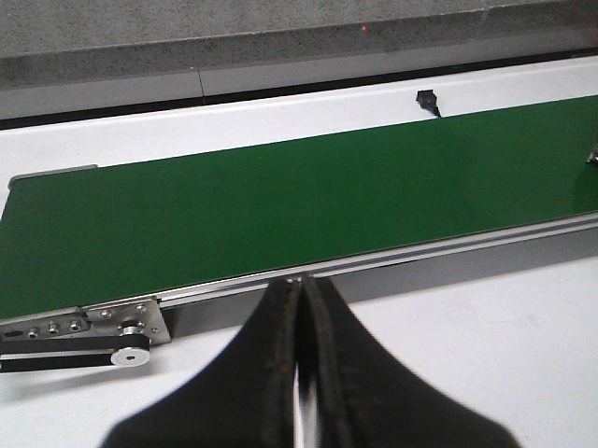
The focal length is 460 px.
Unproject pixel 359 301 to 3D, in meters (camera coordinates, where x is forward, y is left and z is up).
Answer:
(0.410, -0.053, -0.087)

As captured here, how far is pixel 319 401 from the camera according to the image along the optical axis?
7.7 cm

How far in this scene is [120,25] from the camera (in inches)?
22.01

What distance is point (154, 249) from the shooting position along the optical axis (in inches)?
14.36

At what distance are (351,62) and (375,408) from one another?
0.596 m

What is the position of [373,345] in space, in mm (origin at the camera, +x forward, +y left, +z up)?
(82, -13, -25)

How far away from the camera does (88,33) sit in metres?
0.547

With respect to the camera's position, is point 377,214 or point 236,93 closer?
point 377,214

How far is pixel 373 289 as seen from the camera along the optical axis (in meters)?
0.417

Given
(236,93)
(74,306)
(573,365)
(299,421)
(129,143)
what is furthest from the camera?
(236,93)

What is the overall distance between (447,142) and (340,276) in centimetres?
16.7

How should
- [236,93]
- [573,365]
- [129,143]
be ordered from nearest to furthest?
[573,365] < [129,143] < [236,93]

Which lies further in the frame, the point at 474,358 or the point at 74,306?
the point at 474,358

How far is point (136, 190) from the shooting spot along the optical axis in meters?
0.408

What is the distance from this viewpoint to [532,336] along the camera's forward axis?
1.254ft

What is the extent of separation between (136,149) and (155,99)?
0.088 meters

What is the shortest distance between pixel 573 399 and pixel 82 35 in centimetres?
60.9

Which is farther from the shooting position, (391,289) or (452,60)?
(452,60)

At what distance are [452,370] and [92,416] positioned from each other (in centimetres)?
27.7

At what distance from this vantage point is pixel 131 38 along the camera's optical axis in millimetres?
537

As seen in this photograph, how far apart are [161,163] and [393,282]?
0.798ft

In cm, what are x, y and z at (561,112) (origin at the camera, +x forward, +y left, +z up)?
(47.2, -26.7, 9.3)

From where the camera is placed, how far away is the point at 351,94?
0.625 m
